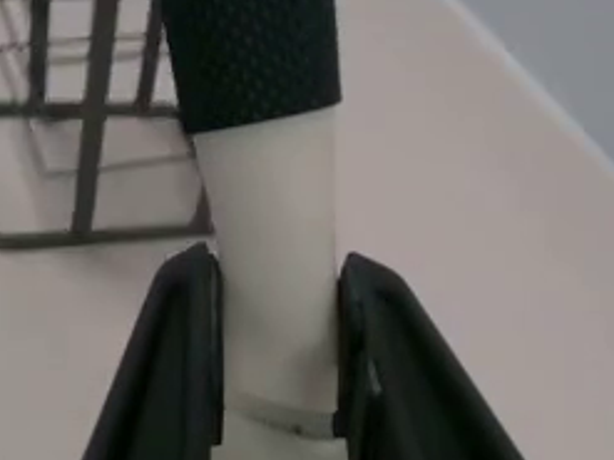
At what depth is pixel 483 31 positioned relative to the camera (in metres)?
0.678

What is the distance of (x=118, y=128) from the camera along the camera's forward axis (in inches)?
18.50

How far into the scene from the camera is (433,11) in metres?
0.676

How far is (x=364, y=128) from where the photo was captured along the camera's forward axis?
544 mm

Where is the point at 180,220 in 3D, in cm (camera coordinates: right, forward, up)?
(-7.0, 43.8, 0.5)

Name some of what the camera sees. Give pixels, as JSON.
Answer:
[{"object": "shaft", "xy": [244, 26]}, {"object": "rack", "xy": [63, 103]}]

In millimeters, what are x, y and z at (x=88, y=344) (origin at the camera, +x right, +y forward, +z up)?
(-102, 366, -53)

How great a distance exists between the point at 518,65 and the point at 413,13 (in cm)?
9.0

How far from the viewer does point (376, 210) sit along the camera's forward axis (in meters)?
0.490

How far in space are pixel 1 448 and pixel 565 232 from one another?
361 mm

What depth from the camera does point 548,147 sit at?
0.585m

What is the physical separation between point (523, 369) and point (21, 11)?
381 mm

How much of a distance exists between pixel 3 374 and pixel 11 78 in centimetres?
20.6

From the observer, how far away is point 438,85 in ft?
1.984

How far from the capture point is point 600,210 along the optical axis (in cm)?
55.0
